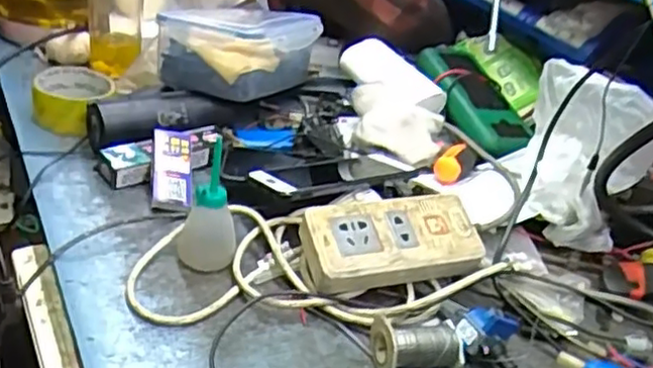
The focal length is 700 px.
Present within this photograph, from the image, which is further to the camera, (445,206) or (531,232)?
(531,232)

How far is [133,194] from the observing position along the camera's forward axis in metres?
0.678

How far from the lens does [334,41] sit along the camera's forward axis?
1009 millimetres

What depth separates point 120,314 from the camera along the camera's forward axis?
0.529 metres

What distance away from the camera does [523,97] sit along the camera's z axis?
917mm

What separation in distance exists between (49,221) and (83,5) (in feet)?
1.389

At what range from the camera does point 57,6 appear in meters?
0.939

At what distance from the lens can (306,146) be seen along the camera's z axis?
77.1 cm

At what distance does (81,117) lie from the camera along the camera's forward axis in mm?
741

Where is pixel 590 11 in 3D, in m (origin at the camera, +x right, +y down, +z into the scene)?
(0.301, -0.196, 0.802)

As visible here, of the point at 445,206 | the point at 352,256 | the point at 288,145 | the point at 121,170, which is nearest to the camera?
the point at 352,256

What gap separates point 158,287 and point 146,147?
0.607ft

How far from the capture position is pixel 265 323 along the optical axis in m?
0.551

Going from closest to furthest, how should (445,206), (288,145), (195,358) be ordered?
(195,358), (445,206), (288,145)

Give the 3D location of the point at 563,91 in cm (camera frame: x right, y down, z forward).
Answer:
(22.2, -8.6, 66.0)

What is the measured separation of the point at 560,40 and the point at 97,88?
558 millimetres

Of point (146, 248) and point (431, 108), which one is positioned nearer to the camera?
point (146, 248)

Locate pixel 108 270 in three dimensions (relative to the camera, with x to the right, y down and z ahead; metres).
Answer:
(-0.180, 0.071, 0.573)

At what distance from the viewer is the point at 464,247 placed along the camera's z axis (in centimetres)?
59.4

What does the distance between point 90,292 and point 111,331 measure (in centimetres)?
4.8

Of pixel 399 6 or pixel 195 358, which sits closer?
pixel 195 358

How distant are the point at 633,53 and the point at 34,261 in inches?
27.00

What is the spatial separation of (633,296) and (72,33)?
712mm
